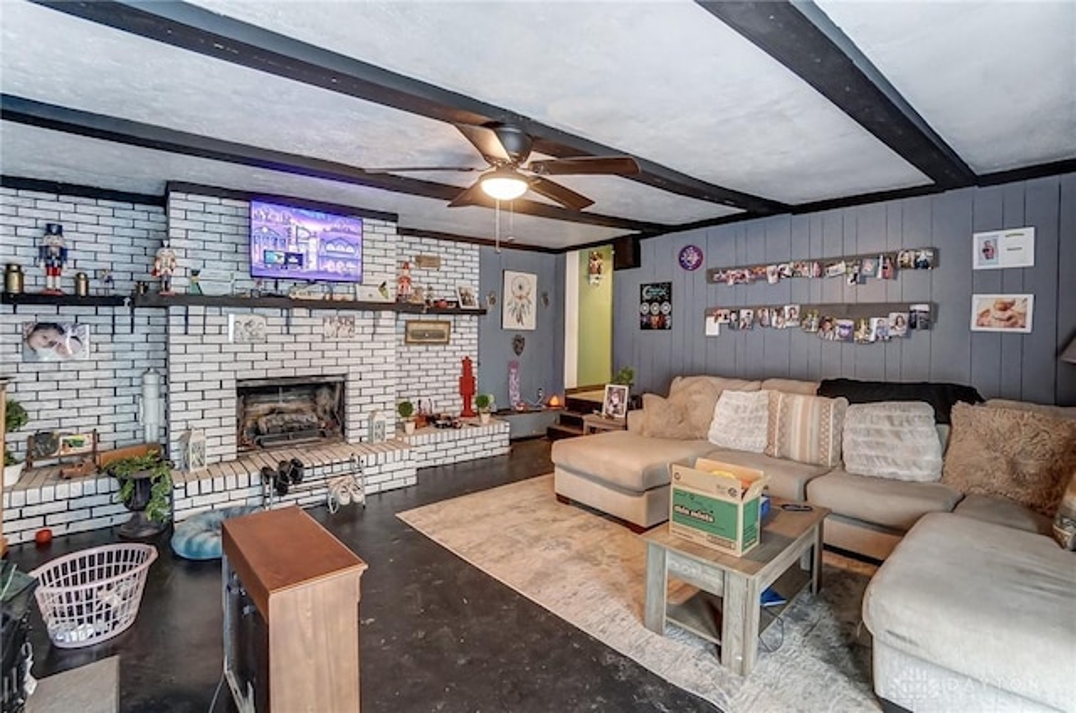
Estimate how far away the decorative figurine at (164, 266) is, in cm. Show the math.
Edge pixels: (168, 241), (160, 292)
Actual size ≈ 35.5 cm
Apparent size = √((168 − 160)² + (292 − 241)²) = 52 px
Focal length ≈ 510 px
Distance from the camera = focal length × actual size / apparent size = 510 × 35.5 / 52 = 348.2 cm
